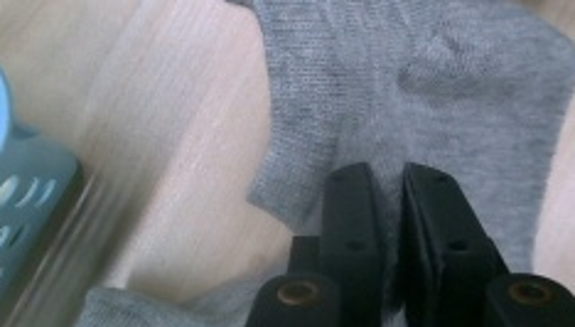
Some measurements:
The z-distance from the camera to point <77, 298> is 187 mm.
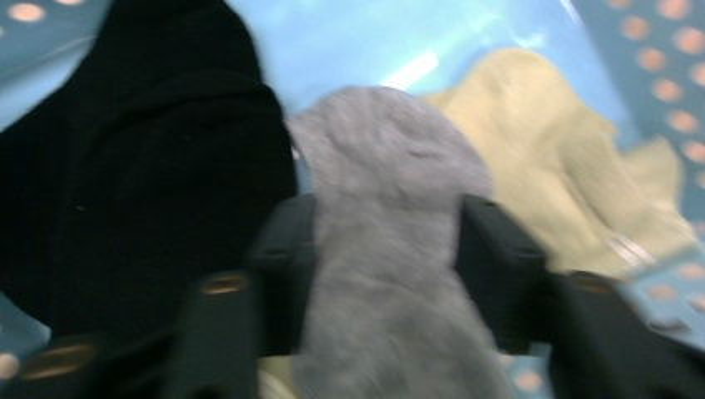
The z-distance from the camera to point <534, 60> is 160 mm.
